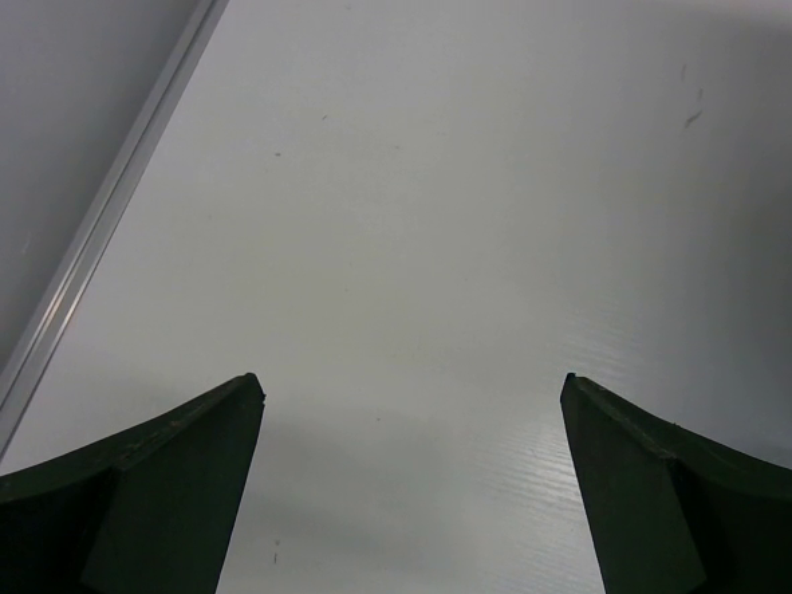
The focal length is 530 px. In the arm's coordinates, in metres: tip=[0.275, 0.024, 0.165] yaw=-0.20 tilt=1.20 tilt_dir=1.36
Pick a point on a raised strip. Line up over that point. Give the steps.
Raised strip: at (107, 228)
Spot straight below the gripper: (417, 444)
Gap right in the image ≈ -0.205 m
Gap up in the image ≈ 0.142 m
Image right, in the arm's axes = (cos(yaw), sin(yaw)) = (cos(-0.20), sin(-0.20)) = (0.980, -0.199)
Image up, in the arm's axes = (-sin(yaw), cos(yaw)) = (0.199, 0.980)
Move = gap right × image right + gap up × image up = -0.205 × (0.980, -0.199) + 0.142 × (0.199, 0.980) = (-0.173, 0.180) m
New position = tip + move = (0.275, 0.024) + (-0.173, 0.180) = (0.102, 0.204) m
Length of the move = √((-0.173)² + 0.180²) = 0.250 m
Already lined up (within 0.02 m)? 0.250 ≥ 0.02, so no
